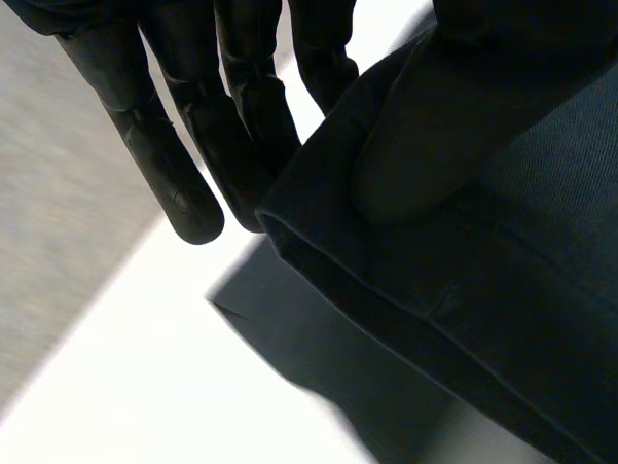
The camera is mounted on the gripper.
Is the spot at <208, 286> nearer to the camera than the spot at <11, 138>, or the other way round? Return JSON. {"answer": "spot at <208, 286>"}
Judge whether the spot at <365, 12> lies more than 49 inches away from the camera. Return JSON. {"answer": false}
From the spot at <365, 12>, how far is the spot at <11, 138>, in inches? Return JSON. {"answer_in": 22.2}
Estimate depth: the spot at <150, 58>. (Unit: inches) Return JSON. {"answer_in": 25.1}
The spot at <107, 286> — depth, in inches? Return JSON. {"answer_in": 25.4}
Estimate the camera's range to the spot at <6, 377>. (Unit: inches) Return JSON. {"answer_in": 23.0}
Estimate how far from the lens the spot at <108, 258> is. (Unit: inches) Return JSON. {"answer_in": 25.3}
